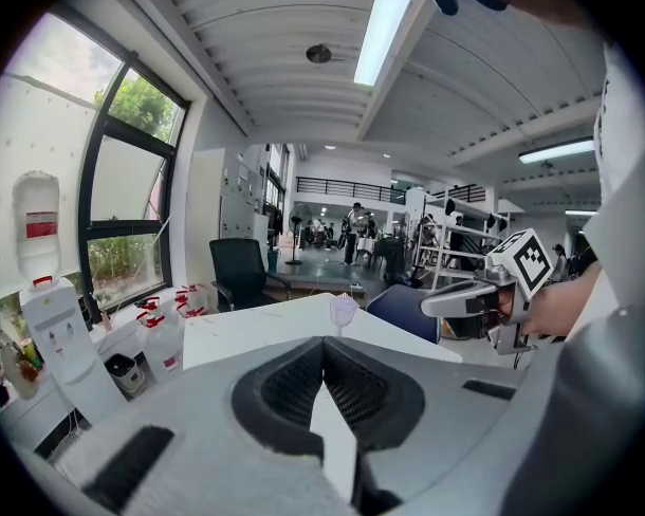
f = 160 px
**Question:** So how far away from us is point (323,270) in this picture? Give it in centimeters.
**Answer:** About 353.9 centimeters from the camera.

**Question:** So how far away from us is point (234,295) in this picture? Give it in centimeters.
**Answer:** About 124.9 centimeters from the camera.

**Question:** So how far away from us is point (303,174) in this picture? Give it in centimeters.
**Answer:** About 499.2 centimeters from the camera.

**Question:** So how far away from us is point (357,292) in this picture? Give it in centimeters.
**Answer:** About 271.2 centimeters from the camera.

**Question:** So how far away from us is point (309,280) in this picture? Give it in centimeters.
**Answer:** About 277.4 centimeters from the camera.

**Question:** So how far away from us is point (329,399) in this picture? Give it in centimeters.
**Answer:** About 28.1 centimeters from the camera.

